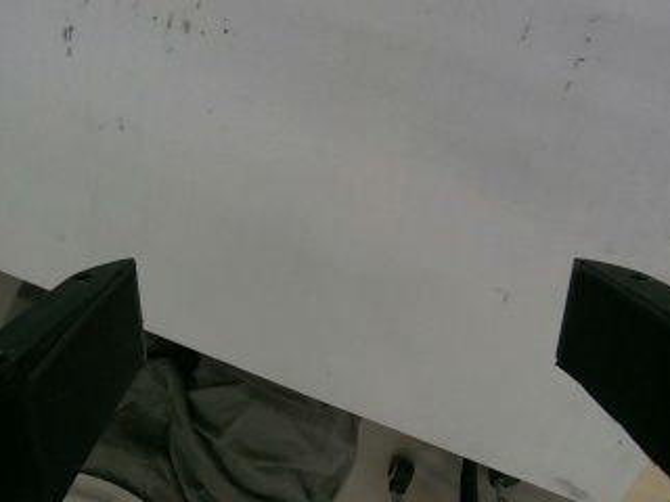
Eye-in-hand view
What's the z-distance of the spot at (273, 350) from the camera?
Options: 27.7cm | 50.7cm
27.7cm
What's the z-distance of the spot at (275, 122) from the camera?
Options: 51.5cm | 24.5cm
24.5cm
What's the z-distance of the spot at (348, 239) from the camera?
Options: 25.3cm | 45.9cm
25.3cm
What's the z-distance of the spot at (183, 195) from the camera?
Options: 26.3cm | 12.1cm
26.3cm
What's the z-distance of the spot at (254, 454) from the camera?
Options: 58.5cm | 40.9cm
40.9cm
What's the z-distance of the spot at (516, 448) from the camera?
Options: 45.0cm | 26.5cm
26.5cm
Need depth of the spot at (68, 113) from the camera.
Options: 46.1cm | 26.4cm | 80.7cm
26.4cm
How far is the spot at (68, 113) located from the spot at (254, 454)?
Options: 51.0cm | 31.8cm
31.8cm
